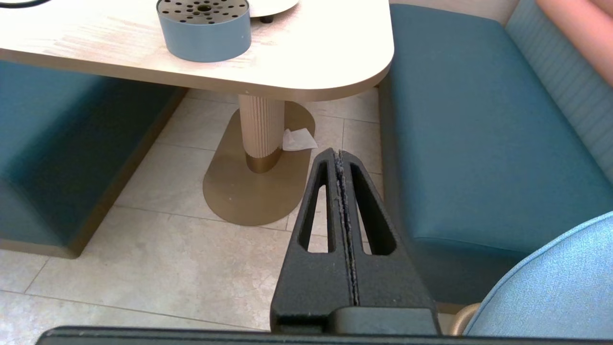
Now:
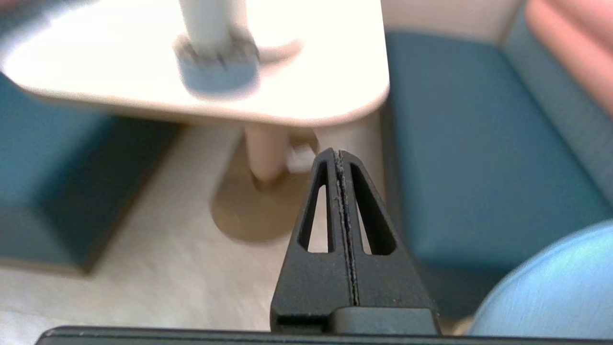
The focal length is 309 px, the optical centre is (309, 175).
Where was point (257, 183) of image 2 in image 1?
[250, 162]
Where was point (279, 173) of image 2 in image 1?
[273, 152]
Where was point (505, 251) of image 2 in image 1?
[505, 234]
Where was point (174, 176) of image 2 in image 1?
[164, 154]
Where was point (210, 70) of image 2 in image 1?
[197, 33]
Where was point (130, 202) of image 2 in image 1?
[118, 181]
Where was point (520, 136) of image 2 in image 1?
[523, 117]
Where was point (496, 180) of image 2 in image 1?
[498, 161]
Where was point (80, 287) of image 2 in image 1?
[68, 268]
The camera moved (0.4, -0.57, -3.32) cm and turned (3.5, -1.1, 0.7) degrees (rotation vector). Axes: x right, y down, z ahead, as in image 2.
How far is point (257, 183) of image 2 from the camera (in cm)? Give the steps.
Same point in image 1: (250, 162)
Lens distortion: small
Corrected for the turn = (250, 162) rotated by (-3.5, 1.1, -0.7) degrees = (256, 182)
Shift in x = 256 - 257 = -1 px, too small to triangulate
Depth by eye ≈ 126.4 cm
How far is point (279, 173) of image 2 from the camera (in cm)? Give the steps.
Same point in image 1: (273, 152)
Lens distortion: small
Corrected for the turn = (273, 152) rotated by (-3.5, 1.1, -0.7) degrees = (279, 171)
Shift in y = 171 - 173 = -2 px, too small to triangulate
Depth by eye ≈ 125.0 cm
